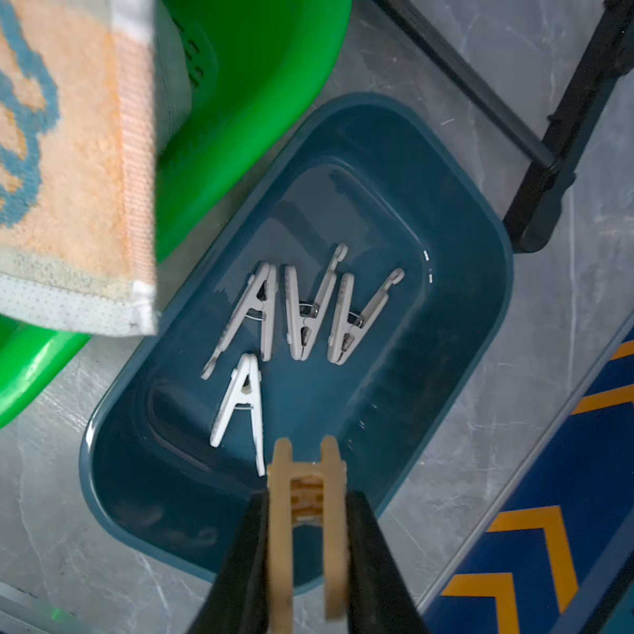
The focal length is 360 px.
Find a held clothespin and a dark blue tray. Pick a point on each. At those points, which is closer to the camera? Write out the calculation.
Held clothespin: pixel (280, 549), depth ≈ 7.1 cm
Dark blue tray: pixel (443, 220), depth ≈ 23.5 cm
Depths: 7.1 < 23.5
Answer: held clothespin
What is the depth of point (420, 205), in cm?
23.7
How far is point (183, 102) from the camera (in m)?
0.192
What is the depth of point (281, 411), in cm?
25.3
